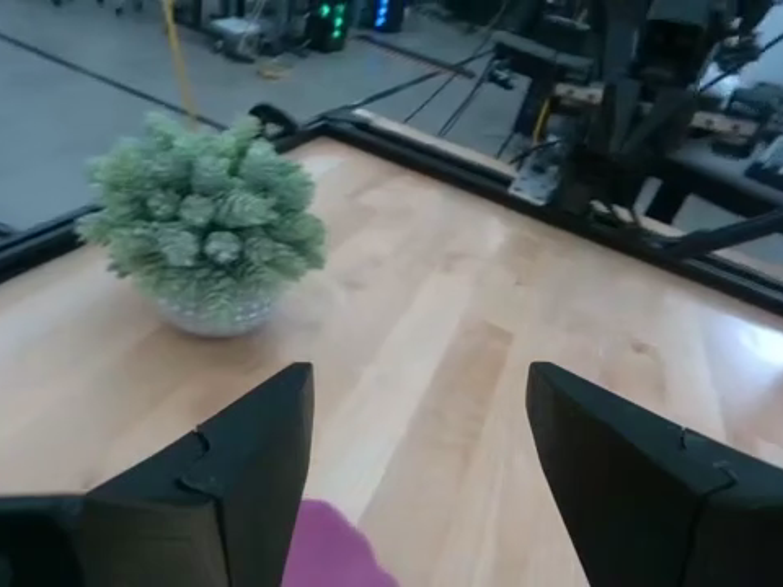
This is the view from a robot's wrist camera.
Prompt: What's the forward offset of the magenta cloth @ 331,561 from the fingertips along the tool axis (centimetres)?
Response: 8.5 centimetres

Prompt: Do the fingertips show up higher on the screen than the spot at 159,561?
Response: yes

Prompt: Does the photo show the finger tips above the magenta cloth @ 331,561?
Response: yes

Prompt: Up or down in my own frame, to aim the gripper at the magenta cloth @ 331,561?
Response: down

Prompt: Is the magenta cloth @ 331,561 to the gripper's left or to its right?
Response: left

